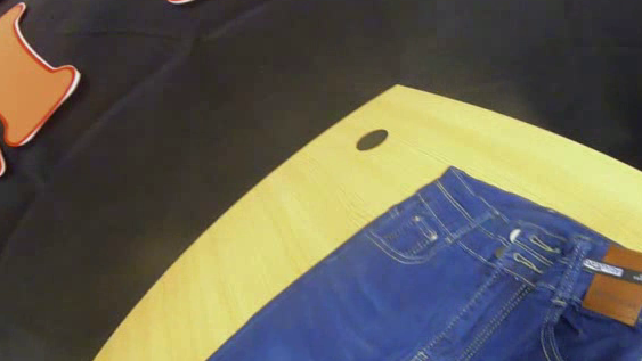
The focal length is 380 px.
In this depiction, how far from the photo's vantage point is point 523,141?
39.9cm

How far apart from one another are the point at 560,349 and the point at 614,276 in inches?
2.82

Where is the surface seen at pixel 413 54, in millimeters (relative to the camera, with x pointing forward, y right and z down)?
(683, 162, -296)

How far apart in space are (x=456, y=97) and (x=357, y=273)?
0.542 meters

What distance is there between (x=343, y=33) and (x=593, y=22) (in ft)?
1.547

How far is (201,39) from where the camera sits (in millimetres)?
500

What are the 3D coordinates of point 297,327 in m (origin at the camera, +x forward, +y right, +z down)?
(0.348, -0.030, 0.168)

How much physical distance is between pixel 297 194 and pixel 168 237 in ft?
0.920

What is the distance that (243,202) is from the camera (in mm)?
678

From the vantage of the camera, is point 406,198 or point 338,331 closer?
point 338,331

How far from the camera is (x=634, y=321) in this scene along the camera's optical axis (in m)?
0.150

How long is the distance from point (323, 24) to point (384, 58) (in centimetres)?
16.0

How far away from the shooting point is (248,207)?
0.645 meters

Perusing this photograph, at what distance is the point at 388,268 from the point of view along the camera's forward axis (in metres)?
0.338

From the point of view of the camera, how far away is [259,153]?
2.197 ft

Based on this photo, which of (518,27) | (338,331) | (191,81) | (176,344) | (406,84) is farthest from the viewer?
(406,84)

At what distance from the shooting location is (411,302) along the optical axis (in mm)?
289

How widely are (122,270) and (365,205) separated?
501 millimetres

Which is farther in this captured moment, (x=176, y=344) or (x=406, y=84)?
(x=406, y=84)

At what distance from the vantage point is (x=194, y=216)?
664 millimetres

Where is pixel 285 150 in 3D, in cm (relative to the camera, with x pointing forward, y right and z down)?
(69.7, -6.8, -6.6)

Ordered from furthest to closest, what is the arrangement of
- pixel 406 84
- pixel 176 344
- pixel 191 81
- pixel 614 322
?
1. pixel 406 84
2. pixel 191 81
3. pixel 176 344
4. pixel 614 322

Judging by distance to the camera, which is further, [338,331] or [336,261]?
[336,261]
